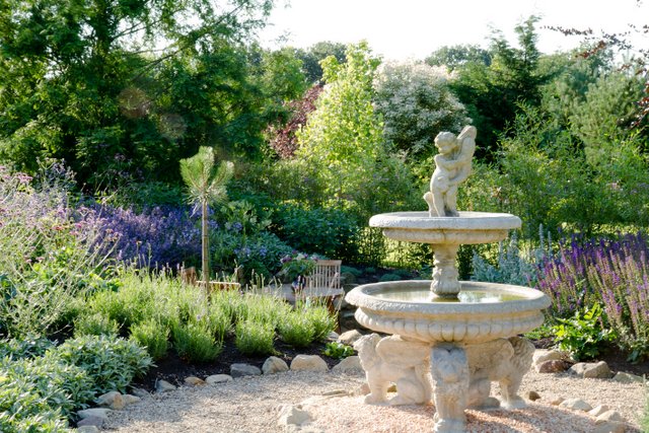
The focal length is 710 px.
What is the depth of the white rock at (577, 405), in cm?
521.1
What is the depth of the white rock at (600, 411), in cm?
507.0
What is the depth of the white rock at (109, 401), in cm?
539.5
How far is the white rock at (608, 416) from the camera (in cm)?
488.5
